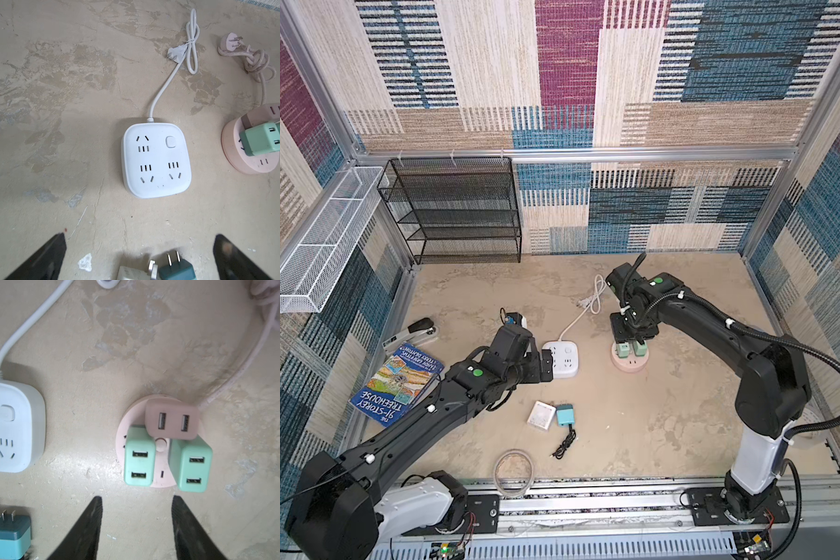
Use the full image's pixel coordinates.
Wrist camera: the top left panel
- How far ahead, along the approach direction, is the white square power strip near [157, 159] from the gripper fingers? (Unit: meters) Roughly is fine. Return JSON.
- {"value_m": 0.12}
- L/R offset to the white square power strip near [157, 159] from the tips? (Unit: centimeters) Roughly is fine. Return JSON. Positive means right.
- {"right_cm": 3}
